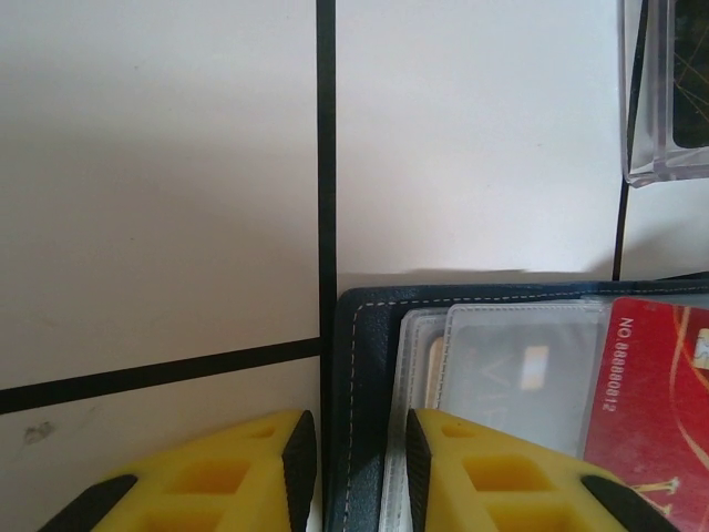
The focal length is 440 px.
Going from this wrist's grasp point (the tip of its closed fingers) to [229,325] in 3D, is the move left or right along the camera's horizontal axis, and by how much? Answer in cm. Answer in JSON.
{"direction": "left", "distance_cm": 2.4}

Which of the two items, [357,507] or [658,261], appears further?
[658,261]

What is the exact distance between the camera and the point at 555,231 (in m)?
0.120

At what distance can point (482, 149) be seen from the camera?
0.338ft

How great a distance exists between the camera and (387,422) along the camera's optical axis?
0.095 meters

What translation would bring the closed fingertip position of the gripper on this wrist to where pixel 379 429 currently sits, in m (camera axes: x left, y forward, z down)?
(-0.004, 0.000, 0.000)

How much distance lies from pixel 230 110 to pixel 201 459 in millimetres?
58

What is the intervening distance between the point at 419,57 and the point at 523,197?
0.045 meters

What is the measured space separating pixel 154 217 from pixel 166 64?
2.5cm

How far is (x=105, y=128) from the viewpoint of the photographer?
0.067m

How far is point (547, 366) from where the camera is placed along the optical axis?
0.112 meters

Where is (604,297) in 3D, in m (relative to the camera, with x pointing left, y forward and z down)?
(-0.072, 0.124, 0.008)

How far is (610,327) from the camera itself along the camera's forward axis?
0.120 m

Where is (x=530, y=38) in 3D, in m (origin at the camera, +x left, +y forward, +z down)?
(-0.043, 0.105, -0.056)

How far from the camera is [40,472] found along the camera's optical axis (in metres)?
0.070

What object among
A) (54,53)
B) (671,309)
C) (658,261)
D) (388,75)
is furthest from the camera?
(658,261)

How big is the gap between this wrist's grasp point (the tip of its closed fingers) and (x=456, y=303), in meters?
0.035

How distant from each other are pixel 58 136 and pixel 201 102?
0.022m

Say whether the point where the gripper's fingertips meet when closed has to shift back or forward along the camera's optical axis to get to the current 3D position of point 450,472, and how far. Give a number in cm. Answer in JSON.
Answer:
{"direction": "back", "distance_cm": 2.9}

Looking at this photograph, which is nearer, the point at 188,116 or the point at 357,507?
the point at 188,116

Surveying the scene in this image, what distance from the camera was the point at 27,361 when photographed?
6.7 centimetres

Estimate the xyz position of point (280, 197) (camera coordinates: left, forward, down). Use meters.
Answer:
(0.013, 0.082, -0.013)

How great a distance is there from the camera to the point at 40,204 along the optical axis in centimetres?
6.5

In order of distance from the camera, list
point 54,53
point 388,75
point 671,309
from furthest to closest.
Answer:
point 671,309 → point 388,75 → point 54,53

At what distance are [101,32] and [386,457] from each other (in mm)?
94

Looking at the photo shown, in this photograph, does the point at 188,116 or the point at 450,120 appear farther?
the point at 450,120

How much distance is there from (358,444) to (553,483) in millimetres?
42
